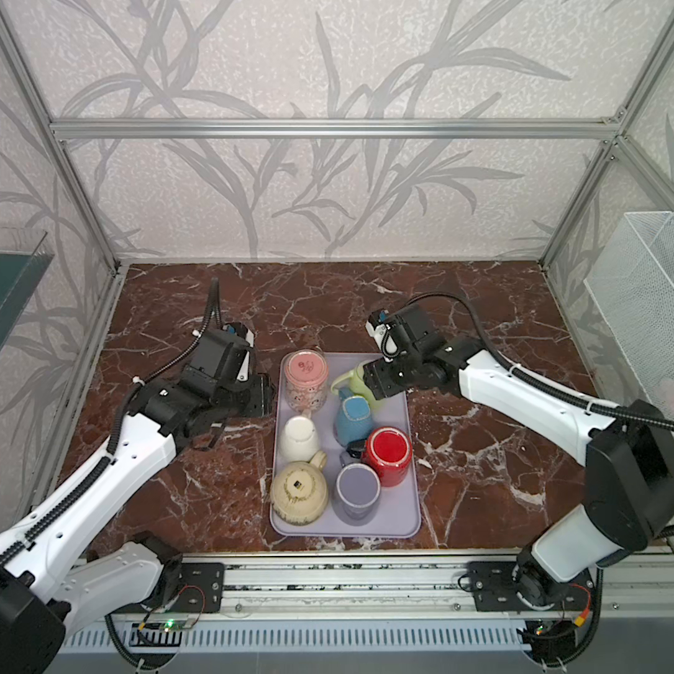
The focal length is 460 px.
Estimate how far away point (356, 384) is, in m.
0.895
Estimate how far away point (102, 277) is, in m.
1.259
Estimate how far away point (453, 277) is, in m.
1.213
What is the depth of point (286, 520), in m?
0.776
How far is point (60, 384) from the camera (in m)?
1.044
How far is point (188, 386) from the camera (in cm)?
59.5
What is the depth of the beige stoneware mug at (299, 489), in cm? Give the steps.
Actual size ≈ 10.0 cm
Endpoints: (270, 489), (328, 489)
Size in the image = 328 - 270 = 58 px
Distance from the camera = focal length · actual size / size in the image = 460 · 10.0 / 58 = 79.3 cm
